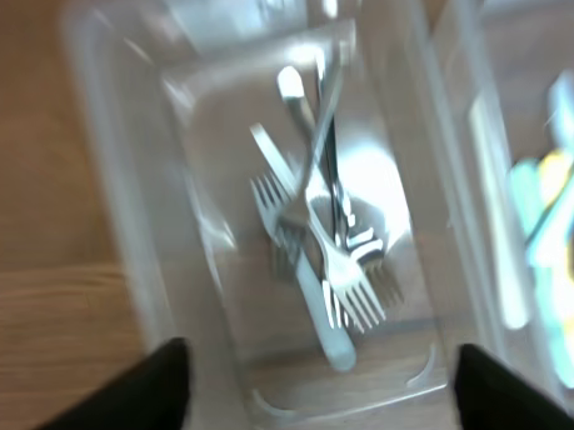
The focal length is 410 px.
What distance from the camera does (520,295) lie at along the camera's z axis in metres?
0.300

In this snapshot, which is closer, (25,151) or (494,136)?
(494,136)

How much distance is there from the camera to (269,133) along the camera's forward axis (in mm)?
315

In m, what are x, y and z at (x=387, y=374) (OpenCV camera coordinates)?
(0.079, 0.125, 0.312)

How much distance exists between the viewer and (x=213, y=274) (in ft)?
1.058

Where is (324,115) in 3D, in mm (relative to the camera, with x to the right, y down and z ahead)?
(29, -76, 311)

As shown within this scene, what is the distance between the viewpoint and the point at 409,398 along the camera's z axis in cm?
31.1

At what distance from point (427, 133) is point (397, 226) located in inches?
2.99

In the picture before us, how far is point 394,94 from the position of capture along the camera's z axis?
30.6 centimetres

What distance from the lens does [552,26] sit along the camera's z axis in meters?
0.293

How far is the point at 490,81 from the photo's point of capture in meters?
0.299

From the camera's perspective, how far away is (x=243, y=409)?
1.061 feet

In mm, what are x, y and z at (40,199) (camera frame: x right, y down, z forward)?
(-191, -12, 334)

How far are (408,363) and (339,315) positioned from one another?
66mm

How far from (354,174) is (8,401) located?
0.326 meters

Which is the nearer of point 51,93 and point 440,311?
point 440,311

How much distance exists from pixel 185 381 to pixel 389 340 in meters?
0.246

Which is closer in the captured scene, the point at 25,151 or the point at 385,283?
the point at 385,283

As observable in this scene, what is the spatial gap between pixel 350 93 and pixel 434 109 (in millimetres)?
66

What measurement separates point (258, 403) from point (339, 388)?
2.56 inches

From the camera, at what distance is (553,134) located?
0.295 meters
